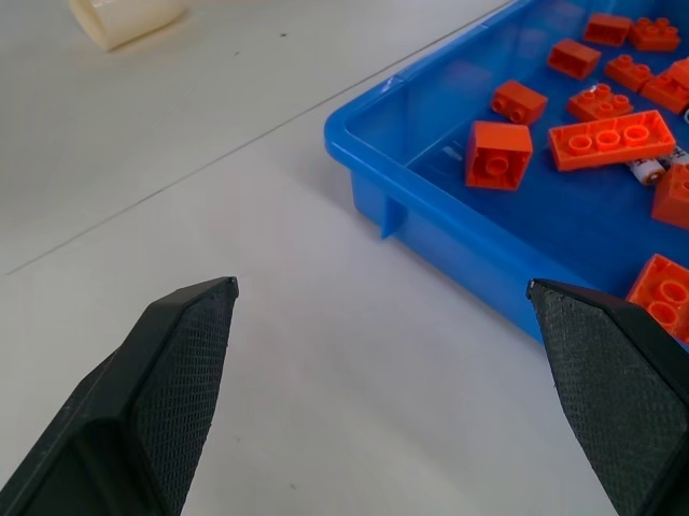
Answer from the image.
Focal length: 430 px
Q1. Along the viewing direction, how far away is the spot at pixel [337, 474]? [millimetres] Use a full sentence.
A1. From the viewpoint of this photo, the spot at pixel [337, 474] is 156 mm away.

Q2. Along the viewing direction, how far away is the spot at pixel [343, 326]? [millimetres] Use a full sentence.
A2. From the viewpoint of this photo, the spot at pixel [343, 326] is 195 mm away.

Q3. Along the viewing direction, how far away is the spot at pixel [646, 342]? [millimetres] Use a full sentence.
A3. From the viewpoint of this photo, the spot at pixel [646, 342] is 66 mm away.

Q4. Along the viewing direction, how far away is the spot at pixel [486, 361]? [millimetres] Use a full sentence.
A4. From the viewpoint of this photo, the spot at pixel [486, 361] is 186 mm away.

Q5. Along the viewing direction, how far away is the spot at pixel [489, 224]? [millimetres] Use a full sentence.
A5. From the viewpoint of this photo, the spot at pixel [489, 224] is 161 mm away.

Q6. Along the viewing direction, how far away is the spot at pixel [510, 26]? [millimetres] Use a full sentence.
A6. From the viewpoint of this photo, the spot at pixel [510, 26] is 255 mm away.

